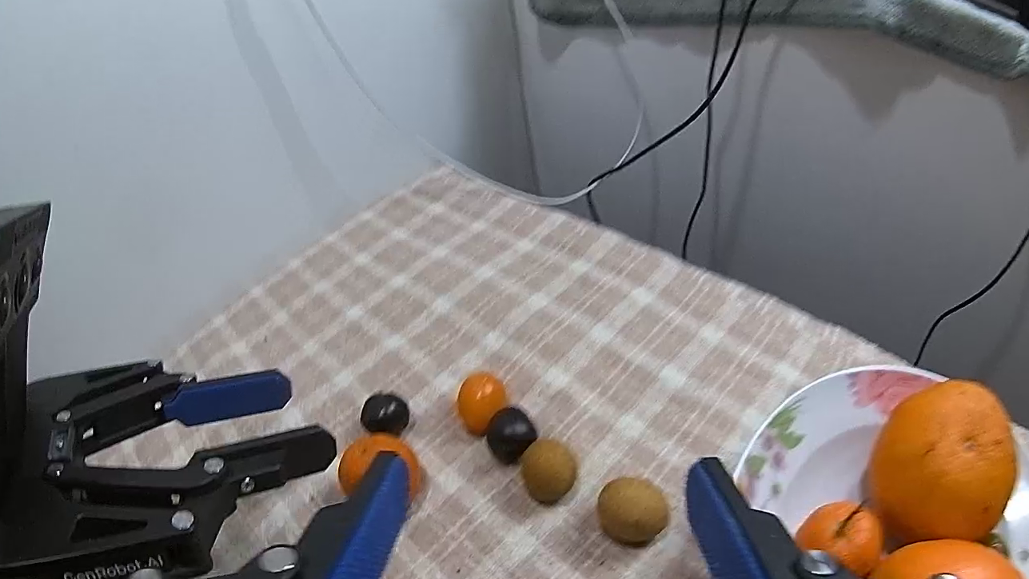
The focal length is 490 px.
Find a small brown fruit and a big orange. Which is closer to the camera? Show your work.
Small brown fruit: pixel (550, 471), depth ≈ 20.2 cm
Big orange: pixel (941, 467), depth ≈ 13.2 cm
Depths: 13.2 < 20.2
Closer: big orange
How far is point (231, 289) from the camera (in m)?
0.341
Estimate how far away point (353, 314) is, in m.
0.315
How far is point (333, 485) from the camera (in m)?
0.225
